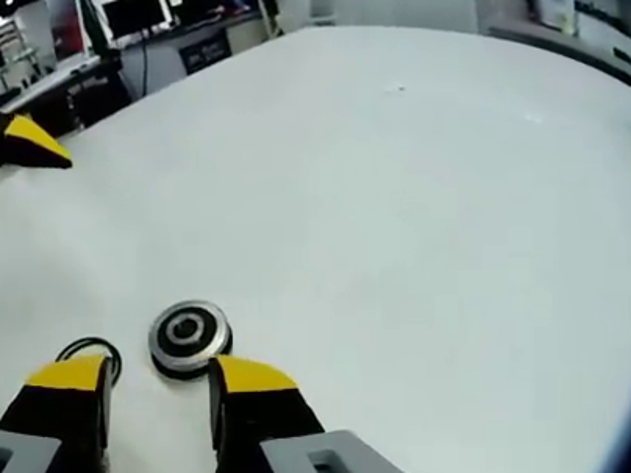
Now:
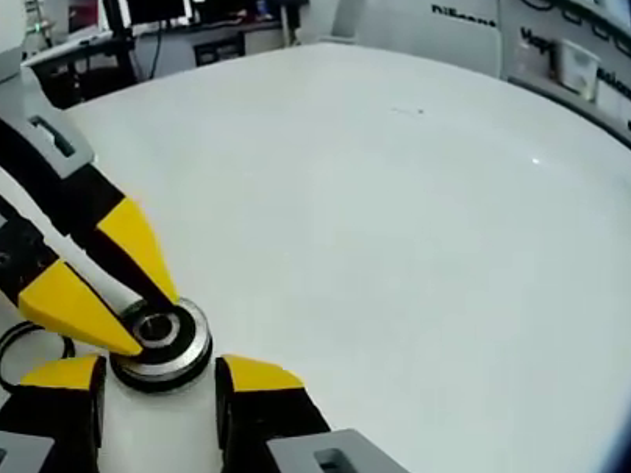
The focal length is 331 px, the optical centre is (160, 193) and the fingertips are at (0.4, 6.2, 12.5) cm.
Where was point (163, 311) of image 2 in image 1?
[188, 313]
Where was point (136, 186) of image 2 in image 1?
[146, 202]
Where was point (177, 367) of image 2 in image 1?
[204, 357]
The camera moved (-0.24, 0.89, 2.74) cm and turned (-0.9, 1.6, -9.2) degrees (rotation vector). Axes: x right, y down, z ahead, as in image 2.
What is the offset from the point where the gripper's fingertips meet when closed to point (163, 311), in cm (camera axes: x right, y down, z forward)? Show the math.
Same point in image 1: (188, 313)
Lens distortion: small
With the camera's turn undone = (188, 313) rotated by (0.9, -1.6, 9.2) degrees = (160, 309)
Shift in x = 160 − 163 = -3 px, too small to triangulate
Depth ≈ 13.1 cm
Right of the camera ≈ 0.1 cm
Down from the camera ≈ 4.9 cm
From the fingertips = (right, down, depth) − fingertips = (0.1, 4.9, 13.1) − (0.4, 6.2, 12.5) = (-0.3, -1.3, 0.6) cm
Between the fingers? maybe
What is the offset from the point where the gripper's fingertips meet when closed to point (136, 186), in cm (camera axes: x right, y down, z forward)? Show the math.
Same point in image 1: (146, 202)
Lens distortion: small
With the camera's turn undone = (146, 202) rotated by (0.9, -1.6, 9.2) degrees = (136, 194)
Shift in y = 194 − 186 = 8 px, too small to triangulate
Depth ≈ 27.1 cm
Right of the camera = (x − centre x) × depth ÷ focal length = (136 − 160) × 27.1 ÷ 331 = -2.0 cm
Down from the camera = (y − centre y) × depth ÷ focal length = (186 − 193) × 27.1 ÷ 331 = -0.6 cm
From the fingertips = (right, down, depth) − fingertips = (-2.0, -0.6, 27.1) − (0.4, 6.2, 12.5) = (-2.4, -6.8, 14.6) cm
Between the fingers? no
